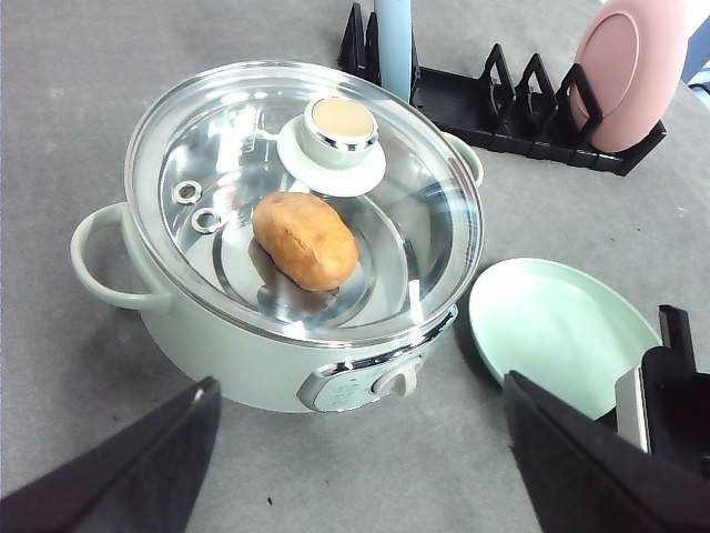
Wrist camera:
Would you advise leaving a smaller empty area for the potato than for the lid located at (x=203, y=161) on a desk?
yes
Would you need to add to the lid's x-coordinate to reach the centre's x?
yes
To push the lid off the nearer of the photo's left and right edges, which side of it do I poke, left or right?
right
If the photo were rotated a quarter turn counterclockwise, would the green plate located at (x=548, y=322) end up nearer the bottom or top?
top
